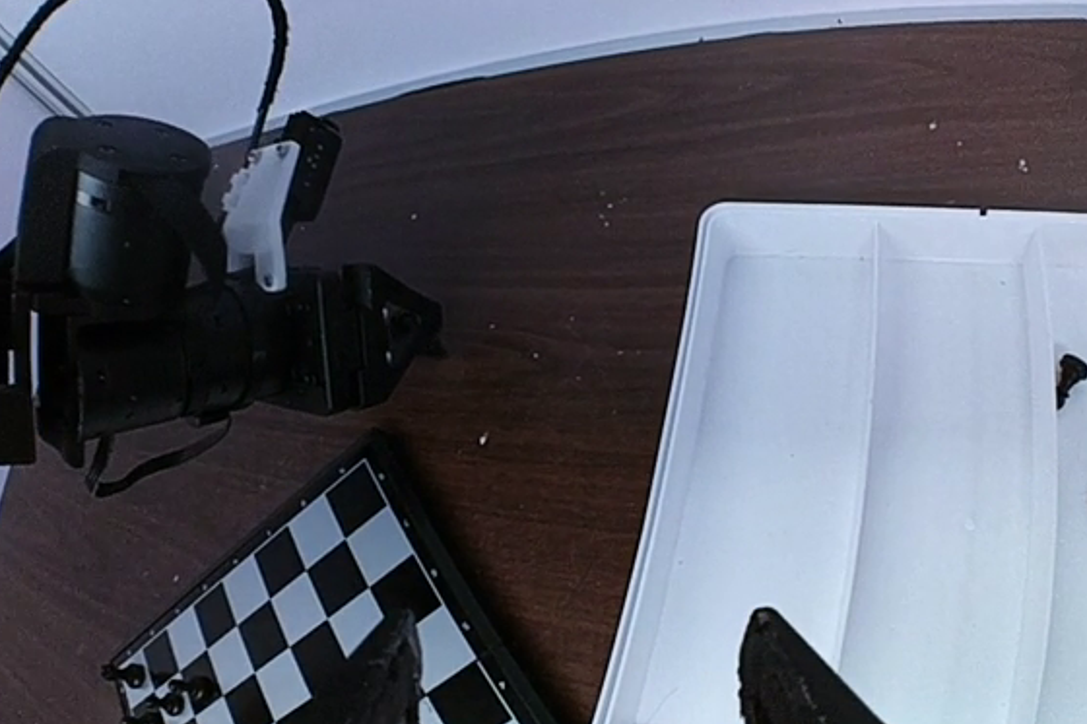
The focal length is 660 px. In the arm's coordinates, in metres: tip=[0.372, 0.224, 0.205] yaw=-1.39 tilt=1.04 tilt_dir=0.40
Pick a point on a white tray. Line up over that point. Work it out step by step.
White tray: pixel (874, 472)
Spot straight below the gripper: (743, 658)
Gap right in the picture ≈ 0.066 m
Gap up in the picture ≈ 0.072 m
Picture right, in the arm's axes = (cos(yaw), sin(yaw)) = (cos(-1.39), sin(-1.39)) = (0.180, -0.984)
Picture up, in the arm's axes = (-sin(yaw), cos(yaw)) = (0.984, 0.180)
Move = gap right × picture right + gap up × picture up = 0.066 × (0.180, -0.984) + 0.072 × (0.984, 0.180) = (0.083, -0.052) m
Goal = tip + move = (0.372, 0.224) + (0.083, -0.052) = (0.455, 0.172) m
Distance to move = √(0.083² + (-0.052)²) = 0.098 m
Lined up before moving (within 0.02 m)? 0.098 ≥ 0.02, so no
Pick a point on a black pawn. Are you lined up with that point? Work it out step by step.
Black pawn: pixel (131, 676)
Spot straight below the gripper: (743, 658)
Gap right in the picture ≈ -0.370 m
Gap up in the picture ≈ -0.036 m
Picture right, in the arm's axes = (cos(yaw), sin(yaw)) = (cos(-1.39), sin(-1.39)) = (0.180, -0.984)
Picture up, in the arm's axes = (-sin(yaw), cos(yaw)) = (0.984, 0.180)
Move = gap right × picture right + gap up × picture up = -0.370 × (0.180, -0.984) + (-0.036) × (0.984, 0.180) = (-0.102, 0.358) m
Goal = tip + move = (0.372, 0.224) + (-0.102, 0.358) = (0.270, 0.582) m
Distance to move = √((-0.102)² + 0.358²) = 0.372 m
Lined up (within 0.02 m)? 0.372 ≥ 0.02, so no
